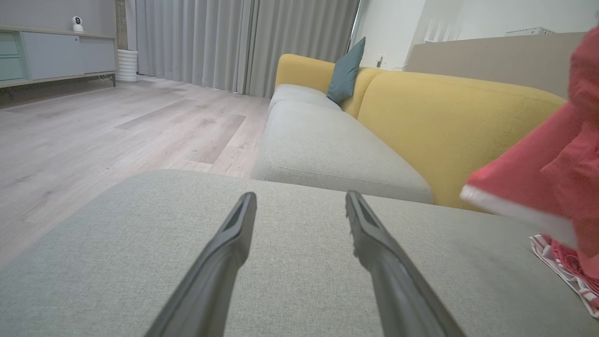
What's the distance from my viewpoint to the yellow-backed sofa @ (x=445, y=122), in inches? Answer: Approximately 30.4 in.
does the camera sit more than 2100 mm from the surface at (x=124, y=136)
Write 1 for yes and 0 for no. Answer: 0
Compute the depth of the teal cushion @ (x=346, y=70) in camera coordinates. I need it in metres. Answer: Approximately 1.788 m.
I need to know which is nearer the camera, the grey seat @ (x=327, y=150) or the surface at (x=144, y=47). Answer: The grey seat @ (x=327, y=150).
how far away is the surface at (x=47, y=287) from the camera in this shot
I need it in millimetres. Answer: Approximately 206 mm.
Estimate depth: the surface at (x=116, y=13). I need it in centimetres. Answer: Approximately 250.0 cm.
